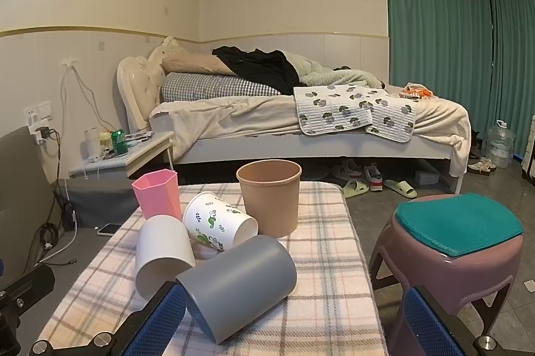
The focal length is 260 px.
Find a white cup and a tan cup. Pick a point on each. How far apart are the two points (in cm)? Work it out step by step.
White cup: pixel (216, 223), depth ≈ 30.4 cm
Tan cup: pixel (273, 216), depth ≈ 34.4 cm
Gap in the image plane ≈ 6.6 cm
Depth gap = 34.4 - 30.4 = 4.0 cm
Distance = sqrt(gap in the image plane^2 + depth gap^2) = sqrt(6.6^2 + 4.0^2) = 7.7 cm
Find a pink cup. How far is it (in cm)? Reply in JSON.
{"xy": [155, 189], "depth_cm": 30.7}
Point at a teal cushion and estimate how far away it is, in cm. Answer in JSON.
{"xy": [467, 223], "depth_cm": 44.3}
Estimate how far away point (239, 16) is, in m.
2.190
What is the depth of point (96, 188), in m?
0.705
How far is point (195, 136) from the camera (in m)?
1.360
